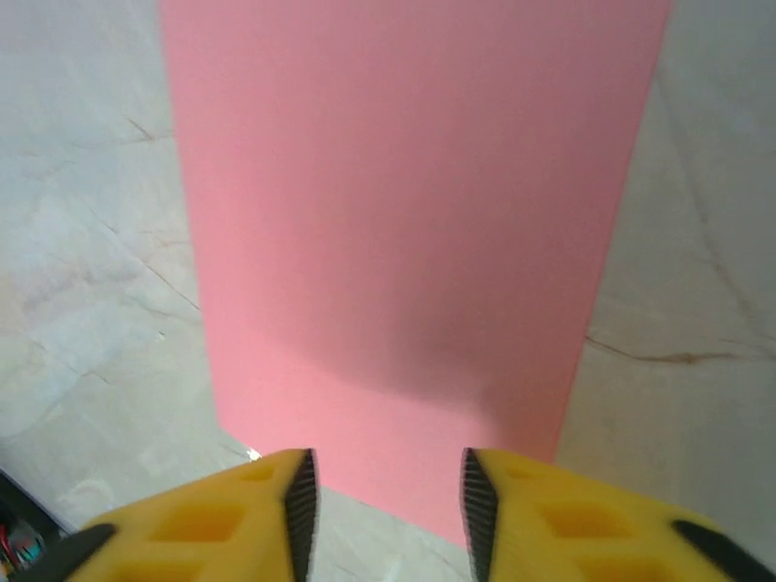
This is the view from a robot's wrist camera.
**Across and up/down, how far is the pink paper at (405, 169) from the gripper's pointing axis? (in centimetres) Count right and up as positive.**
[0.3, 5.5]

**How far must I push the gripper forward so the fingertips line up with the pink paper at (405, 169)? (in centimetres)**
1.9

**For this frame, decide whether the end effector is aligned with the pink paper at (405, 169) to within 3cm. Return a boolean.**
false

